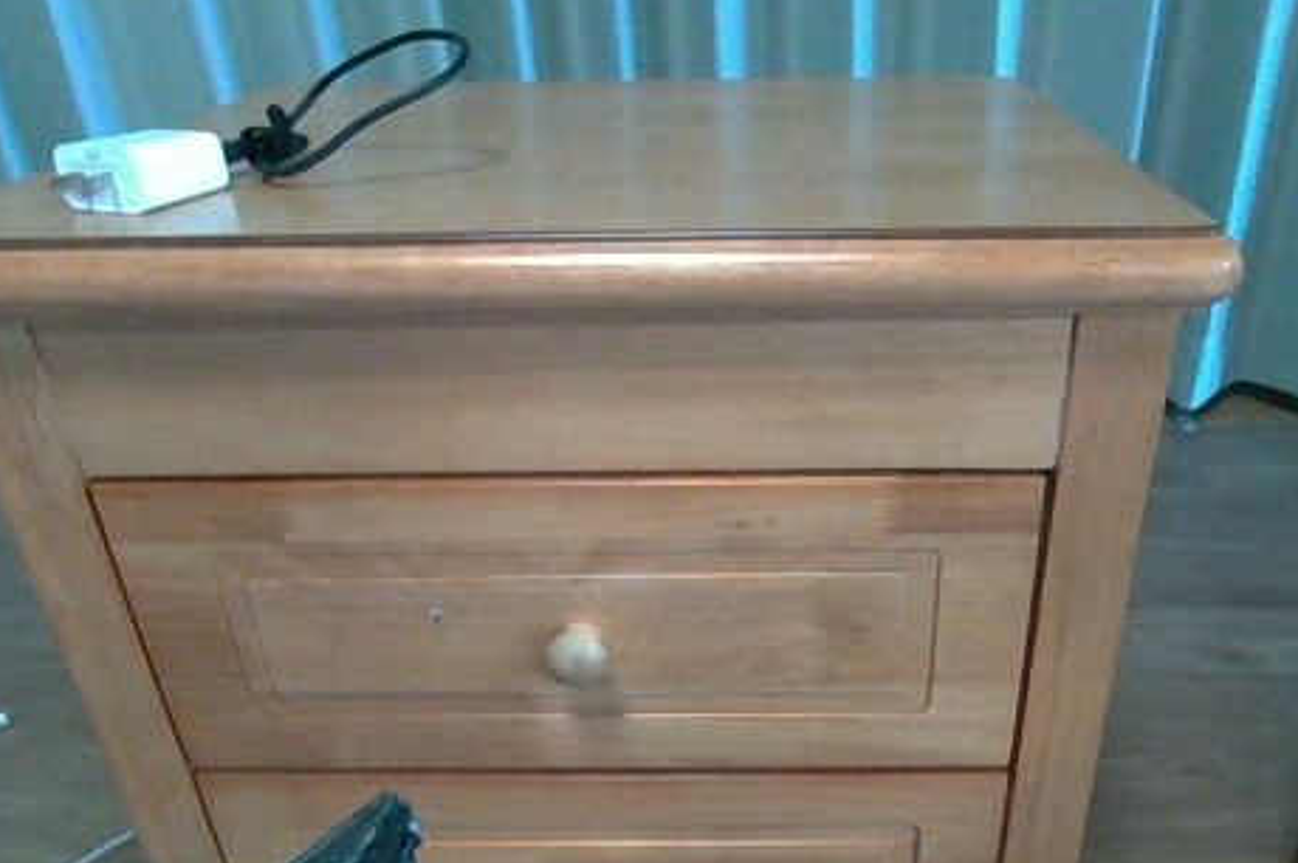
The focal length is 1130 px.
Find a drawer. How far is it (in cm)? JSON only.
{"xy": [836, 619], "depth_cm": 47.1}
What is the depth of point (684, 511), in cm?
44.1
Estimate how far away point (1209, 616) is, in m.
1.141
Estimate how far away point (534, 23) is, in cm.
132.8
